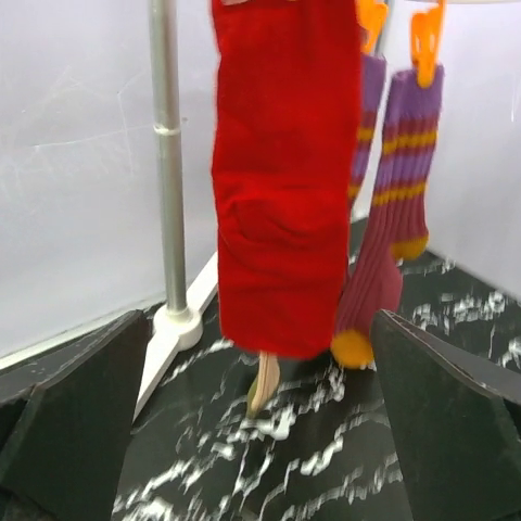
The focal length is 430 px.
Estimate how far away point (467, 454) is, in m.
0.079
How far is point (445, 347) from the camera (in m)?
0.103
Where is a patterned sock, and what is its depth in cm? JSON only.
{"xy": [409, 151], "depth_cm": 39.8}
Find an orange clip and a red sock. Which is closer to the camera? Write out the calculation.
Orange clip: at (426, 24), depth ≈ 33.1 cm
Red sock: at (289, 75), depth ≈ 20.4 cm
Comparison: 20.4 < 33.1
Closer: red sock
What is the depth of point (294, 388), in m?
0.473
